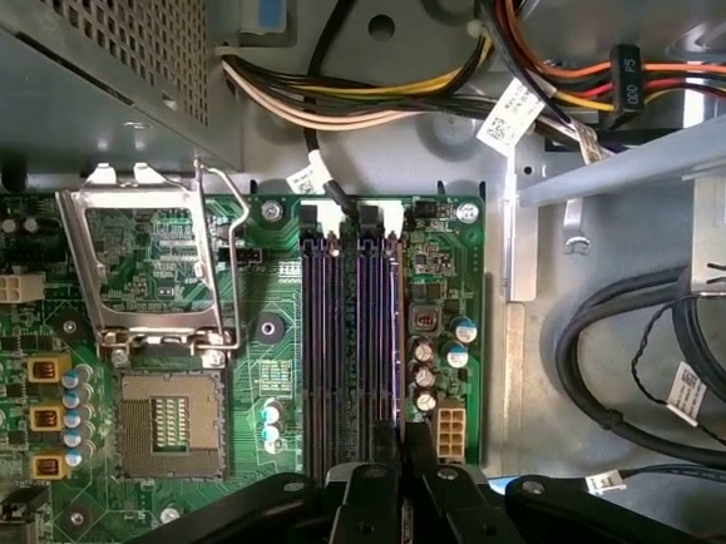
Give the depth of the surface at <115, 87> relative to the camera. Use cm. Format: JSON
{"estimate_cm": 9.5}
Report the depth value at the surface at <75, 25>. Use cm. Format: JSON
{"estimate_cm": 8.3}
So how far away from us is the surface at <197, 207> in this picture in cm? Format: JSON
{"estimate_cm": 15.8}
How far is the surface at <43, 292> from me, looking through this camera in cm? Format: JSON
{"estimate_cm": 18.4}
